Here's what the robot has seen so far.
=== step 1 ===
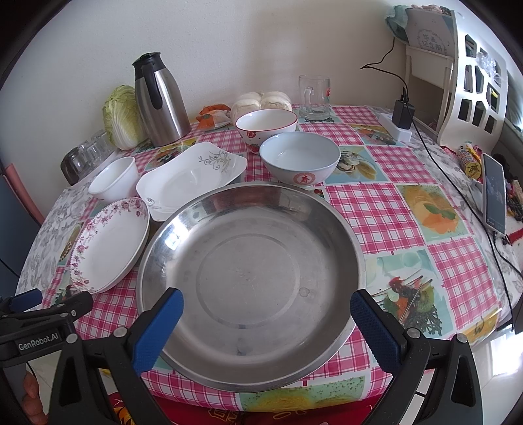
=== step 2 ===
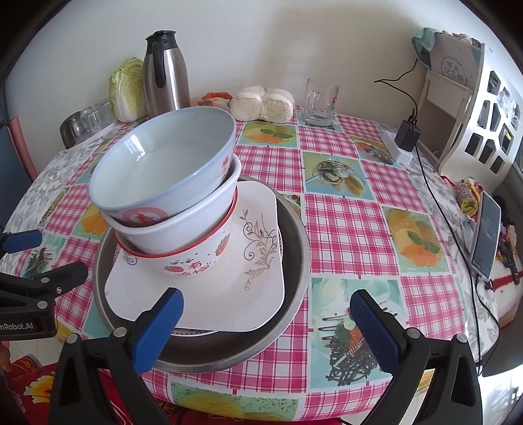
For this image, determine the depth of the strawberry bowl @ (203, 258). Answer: about 14.9 centimetres
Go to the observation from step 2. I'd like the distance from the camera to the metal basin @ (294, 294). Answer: about 16.1 centimetres
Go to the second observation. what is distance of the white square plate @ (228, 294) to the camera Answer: about 17.1 centimetres
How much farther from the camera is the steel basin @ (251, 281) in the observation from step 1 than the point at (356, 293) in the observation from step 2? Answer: 11.1 centimetres
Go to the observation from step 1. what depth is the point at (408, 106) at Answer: about 31.2 centimetres
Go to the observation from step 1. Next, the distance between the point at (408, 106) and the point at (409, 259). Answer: about 37.8 centimetres
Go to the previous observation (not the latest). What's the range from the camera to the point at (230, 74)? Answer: about 49.7 centimetres
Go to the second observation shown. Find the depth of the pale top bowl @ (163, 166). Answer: about 14.1 centimetres
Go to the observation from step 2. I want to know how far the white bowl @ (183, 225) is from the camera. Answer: about 10.9 centimetres
